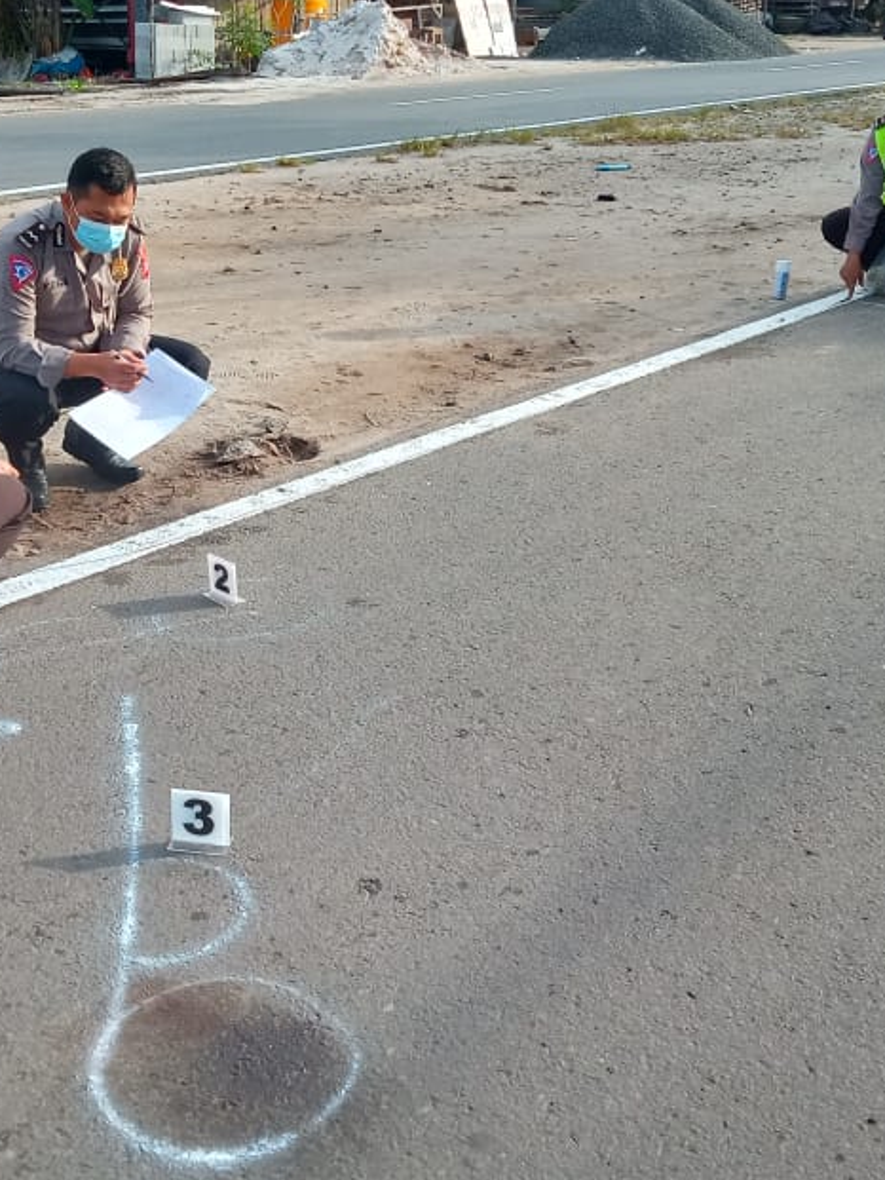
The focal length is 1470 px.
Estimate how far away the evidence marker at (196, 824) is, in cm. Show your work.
Opposite edges: (200, 790), (200, 851)
True span parallel to the image plane ≈ 13.9 cm
Apparent span = 851 - 790 = 61 px
Distance = focal length · true span / apparent span = 1470 · 13.9 / 61 = 335.0 cm
